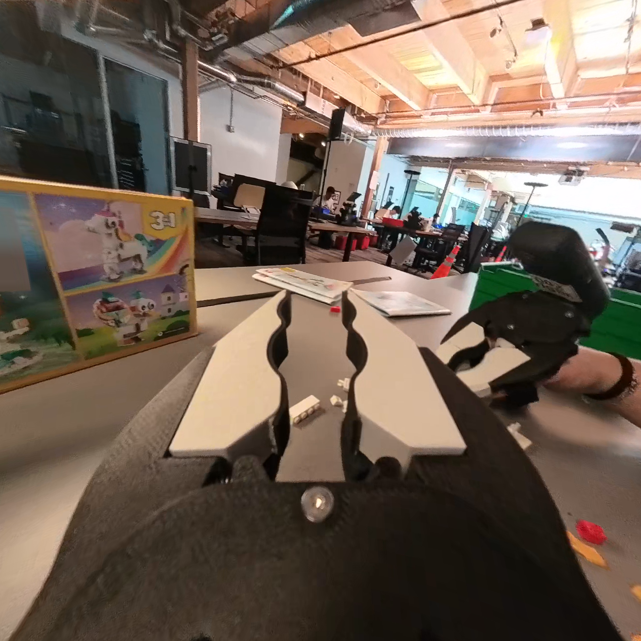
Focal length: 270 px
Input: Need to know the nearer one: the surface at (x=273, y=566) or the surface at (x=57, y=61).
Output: The surface at (x=273, y=566).
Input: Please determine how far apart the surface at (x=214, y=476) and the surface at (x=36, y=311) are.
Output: 22.3 cm.
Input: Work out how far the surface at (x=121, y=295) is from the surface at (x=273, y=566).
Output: 25.4 cm.
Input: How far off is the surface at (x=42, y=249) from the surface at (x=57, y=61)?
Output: 622.9 cm.
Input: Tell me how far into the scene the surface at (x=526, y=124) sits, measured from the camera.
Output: 464.3 cm.
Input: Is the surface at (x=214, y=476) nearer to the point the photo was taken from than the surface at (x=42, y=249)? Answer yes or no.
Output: Yes.
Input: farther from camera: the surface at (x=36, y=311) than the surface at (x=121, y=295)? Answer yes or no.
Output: No.
